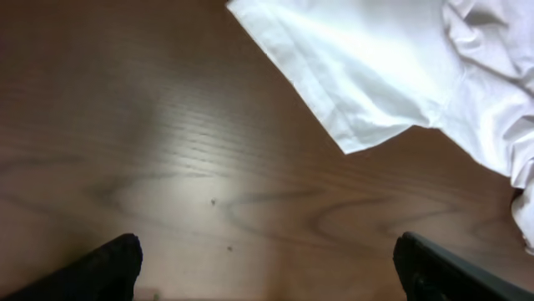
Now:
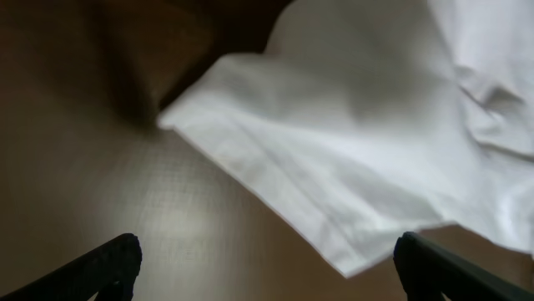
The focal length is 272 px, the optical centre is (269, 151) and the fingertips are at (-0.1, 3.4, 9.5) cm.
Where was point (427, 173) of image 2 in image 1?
[418, 79]
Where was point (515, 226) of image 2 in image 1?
[493, 143]
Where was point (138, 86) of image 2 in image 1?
out of view
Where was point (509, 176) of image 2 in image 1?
[487, 91]
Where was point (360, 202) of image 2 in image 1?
[363, 97]
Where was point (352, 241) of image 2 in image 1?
[353, 127]
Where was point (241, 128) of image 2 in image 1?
[279, 21]
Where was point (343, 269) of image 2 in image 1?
[343, 147]
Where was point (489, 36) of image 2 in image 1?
out of view
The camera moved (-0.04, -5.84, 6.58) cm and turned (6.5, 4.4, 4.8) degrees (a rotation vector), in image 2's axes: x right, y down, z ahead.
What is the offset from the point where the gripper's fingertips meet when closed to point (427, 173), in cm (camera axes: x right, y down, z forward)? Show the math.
Match in image 1: (418, 79)
Lens distortion: small
Without the rotation = (418, 79) rotated by (-6.5, -4.4, -4.8) degrees = (384, 103)
Shift in y = 103 − 173 = -70 px
Pixels from centre = 103 − 151 = -48 px
Depth = (focal length × move down − pixels from centre × move ahead) / shift = (272 × (-5.84) − (-48) × 6.58) / (-70) = (-1588.48 − (-315.84)) / (-70) = -1272.64 / (-70) = 18.2 cm
Right of the camera = (x − centre x) × depth / focal length = (427 − 269) × 18.2 / 272 = 10.6 cm
Down from the camera = (y − centre y) × depth / focal length = (173 − 151) × 18.2 / 272 = 1.5 cm
From the fingertips = (right, down, depth) − fingertips = (10.6, 1.5, 18.2) − (-0.1, 3.4, 9.5) = (10.7, -1.9, 8.7) cm
Would the fingertips close on that exact spot? no
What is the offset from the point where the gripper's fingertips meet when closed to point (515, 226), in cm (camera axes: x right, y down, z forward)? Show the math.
Match in image 1: (493, 143)
Lens distortion: small
Without the rotation = (493, 143) rotated by (-6.5, -4.4, -4.8) degrees = (460, 157)
Shift in y = 157 − 226 = -69 px
Pixels from centre = 157 − 151 = 6 px
Depth = (focal length × move down − pixels from centre × move ahead) / shift = (272 × (-5.84) − 6 × 6.58) / (-69) = (-1588.48 − 39.48) / (-69) = -1627.96 / (-69) = 23.6 cm
Right of the camera ≈ 21.6 cm
Down from the camera ≈ 6.6 cm
From the fingertips = (right, down, depth) − fingertips = (21.6, 6.6, 23.6) − (-0.1, 3.4, 9.5) = (21.7, 3.2, 14.1) cm
Would the fingertips close on that exact spot? no
